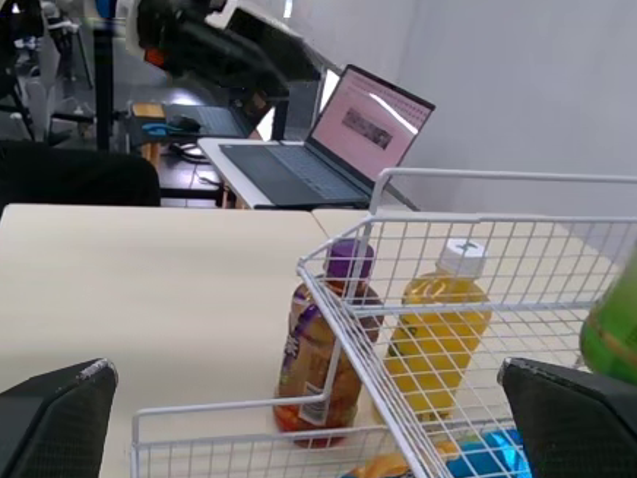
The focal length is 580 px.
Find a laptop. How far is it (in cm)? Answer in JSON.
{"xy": [368, 127], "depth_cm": 116.9}
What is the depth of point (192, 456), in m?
0.389
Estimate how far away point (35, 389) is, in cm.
7.9
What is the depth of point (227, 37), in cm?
35.5
